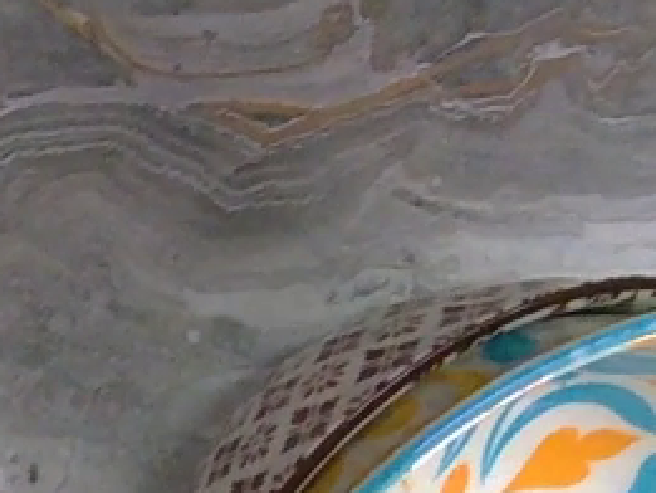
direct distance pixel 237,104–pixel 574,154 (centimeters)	7.2
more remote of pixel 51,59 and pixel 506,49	pixel 506,49
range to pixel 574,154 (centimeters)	20.2
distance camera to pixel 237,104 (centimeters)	16.6
